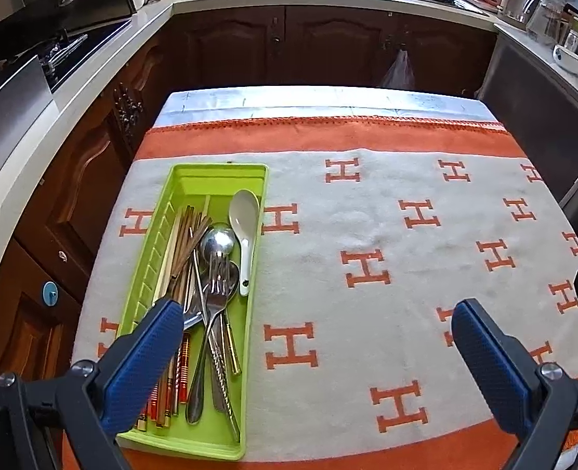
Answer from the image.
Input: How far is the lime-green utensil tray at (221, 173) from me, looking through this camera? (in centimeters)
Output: 36.6 centimeters.
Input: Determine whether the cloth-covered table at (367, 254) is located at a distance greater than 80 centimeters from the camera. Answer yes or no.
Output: No.
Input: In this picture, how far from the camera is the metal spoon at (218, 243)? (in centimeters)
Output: 33.4 centimeters.
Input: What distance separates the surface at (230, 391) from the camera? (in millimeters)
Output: 255 millimeters.
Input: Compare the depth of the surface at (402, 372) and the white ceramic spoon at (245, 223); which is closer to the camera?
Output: The surface at (402, 372).
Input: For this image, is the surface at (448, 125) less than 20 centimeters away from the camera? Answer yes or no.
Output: No.
